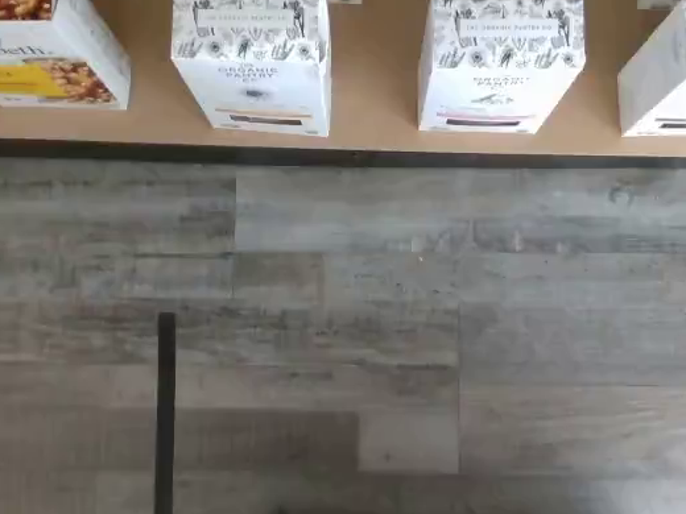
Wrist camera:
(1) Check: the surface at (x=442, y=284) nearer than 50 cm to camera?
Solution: No.
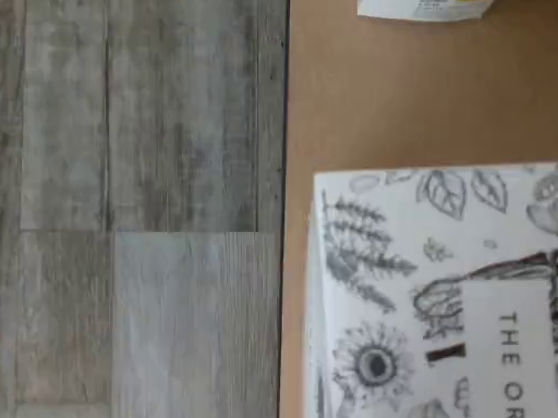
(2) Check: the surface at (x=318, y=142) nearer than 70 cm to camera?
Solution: Yes.
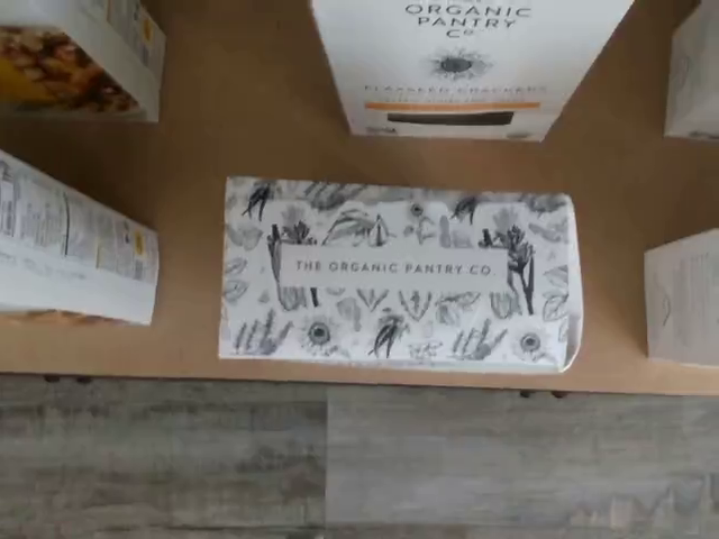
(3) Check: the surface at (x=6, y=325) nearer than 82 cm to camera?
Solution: Yes.
